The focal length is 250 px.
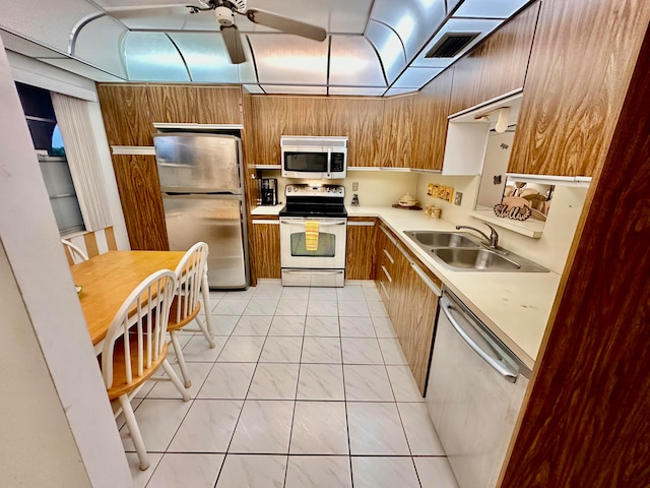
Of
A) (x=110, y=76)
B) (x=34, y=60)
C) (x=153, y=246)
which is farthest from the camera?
(x=153, y=246)

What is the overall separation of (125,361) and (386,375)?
1570 mm

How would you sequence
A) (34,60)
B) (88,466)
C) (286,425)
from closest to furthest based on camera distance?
(88,466) < (286,425) < (34,60)

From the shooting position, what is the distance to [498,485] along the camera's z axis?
770 mm

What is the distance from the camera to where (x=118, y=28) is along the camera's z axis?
6.67ft

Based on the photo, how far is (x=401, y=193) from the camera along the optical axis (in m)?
3.38

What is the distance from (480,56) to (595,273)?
157 centimetres

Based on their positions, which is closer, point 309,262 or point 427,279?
point 427,279

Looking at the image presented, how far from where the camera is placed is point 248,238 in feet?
9.55

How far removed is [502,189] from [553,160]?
998 mm

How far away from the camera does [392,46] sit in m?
2.03

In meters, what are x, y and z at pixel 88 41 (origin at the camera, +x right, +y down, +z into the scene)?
(-1.87, -1.60, 1.98)

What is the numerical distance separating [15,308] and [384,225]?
8.25 ft

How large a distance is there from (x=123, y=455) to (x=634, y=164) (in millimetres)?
1593

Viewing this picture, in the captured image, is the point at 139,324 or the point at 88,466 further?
the point at 139,324

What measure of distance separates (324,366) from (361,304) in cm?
99

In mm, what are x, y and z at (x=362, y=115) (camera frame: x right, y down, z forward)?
(431, -1494, 2914)

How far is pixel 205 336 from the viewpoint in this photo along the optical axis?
2053mm

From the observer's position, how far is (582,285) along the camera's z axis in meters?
0.55

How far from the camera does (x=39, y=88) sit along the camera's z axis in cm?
220

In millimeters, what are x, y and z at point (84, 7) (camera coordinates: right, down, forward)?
(-1646, -1618, 1717)

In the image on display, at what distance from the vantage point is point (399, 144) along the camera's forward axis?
2.95 metres

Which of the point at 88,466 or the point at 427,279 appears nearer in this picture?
the point at 88,466
